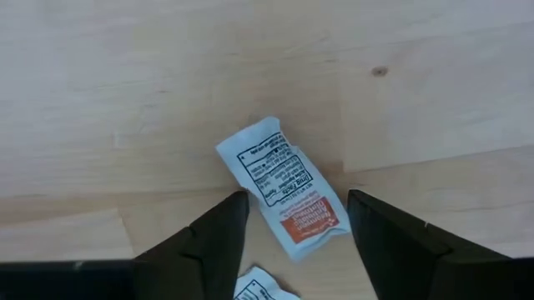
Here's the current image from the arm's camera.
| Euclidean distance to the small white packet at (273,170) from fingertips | 0.02 meters |
